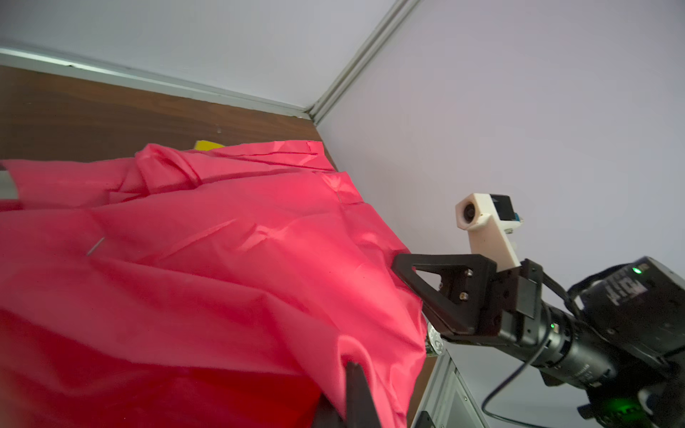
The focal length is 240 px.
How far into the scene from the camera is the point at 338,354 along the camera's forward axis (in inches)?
3.49

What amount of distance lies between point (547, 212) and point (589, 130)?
0.469ft

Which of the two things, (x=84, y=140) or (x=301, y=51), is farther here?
(x=301, y=51)

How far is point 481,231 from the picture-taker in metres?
0.245

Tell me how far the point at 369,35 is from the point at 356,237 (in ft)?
1.769

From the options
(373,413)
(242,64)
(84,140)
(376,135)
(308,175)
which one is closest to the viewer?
(373,413)

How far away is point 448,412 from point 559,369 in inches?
17.56

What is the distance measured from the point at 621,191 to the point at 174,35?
0.758 metres

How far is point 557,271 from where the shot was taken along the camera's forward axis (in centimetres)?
47.4

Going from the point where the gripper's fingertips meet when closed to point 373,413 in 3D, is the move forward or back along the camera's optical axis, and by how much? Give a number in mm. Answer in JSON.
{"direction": "back", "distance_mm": 30}

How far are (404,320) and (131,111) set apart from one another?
45.7cm

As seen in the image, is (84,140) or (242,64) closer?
(84,140)

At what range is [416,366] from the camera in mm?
151

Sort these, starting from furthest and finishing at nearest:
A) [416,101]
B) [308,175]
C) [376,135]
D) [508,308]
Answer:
[376,135]
[416,101]
[308,175]
[508,308]

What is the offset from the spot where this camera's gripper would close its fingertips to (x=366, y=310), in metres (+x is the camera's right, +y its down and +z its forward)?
(0.016, 0.001, 0.063)

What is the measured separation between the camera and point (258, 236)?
0.152 meters

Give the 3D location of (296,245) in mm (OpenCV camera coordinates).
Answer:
(-30, 11, 160)

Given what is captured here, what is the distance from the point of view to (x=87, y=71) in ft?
1.094

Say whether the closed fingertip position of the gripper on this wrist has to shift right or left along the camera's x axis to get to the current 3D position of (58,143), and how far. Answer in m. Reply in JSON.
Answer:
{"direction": "left", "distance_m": 0.332}

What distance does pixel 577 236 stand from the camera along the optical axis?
1.473 ft

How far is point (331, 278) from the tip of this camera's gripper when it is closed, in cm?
6.6

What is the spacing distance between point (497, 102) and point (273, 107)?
1.606ft

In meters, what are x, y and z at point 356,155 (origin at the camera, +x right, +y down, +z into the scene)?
(0.039, -0.182, 0.651)

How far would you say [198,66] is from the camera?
0.423 m

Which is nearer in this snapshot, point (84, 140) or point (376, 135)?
point (84, 140)

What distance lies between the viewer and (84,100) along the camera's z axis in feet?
1.044

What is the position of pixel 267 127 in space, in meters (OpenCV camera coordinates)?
(-0.170, -0.211, 0.541)
